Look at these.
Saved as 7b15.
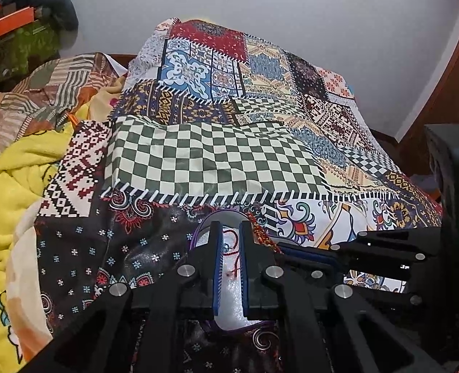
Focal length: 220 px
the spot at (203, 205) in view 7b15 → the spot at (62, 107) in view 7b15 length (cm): 66.3
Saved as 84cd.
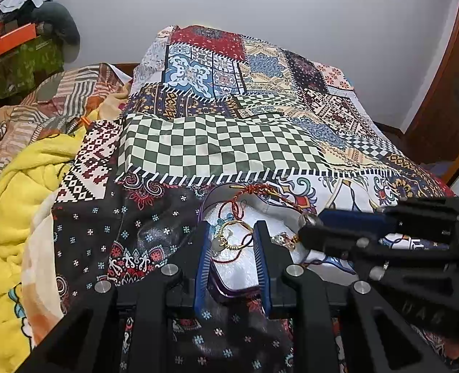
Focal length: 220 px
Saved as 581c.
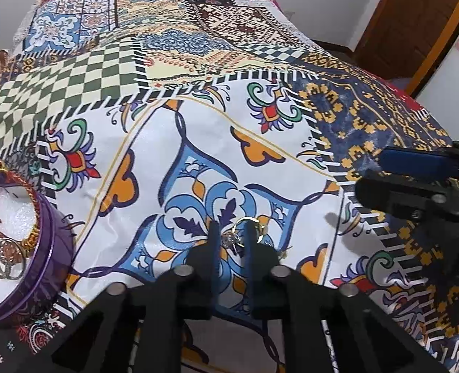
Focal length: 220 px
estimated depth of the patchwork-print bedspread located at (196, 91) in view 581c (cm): 14.3
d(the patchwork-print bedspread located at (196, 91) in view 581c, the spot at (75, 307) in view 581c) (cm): 15.5
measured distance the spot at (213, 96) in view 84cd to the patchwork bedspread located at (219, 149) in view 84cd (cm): 29.4
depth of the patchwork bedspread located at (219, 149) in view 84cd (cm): 25.2
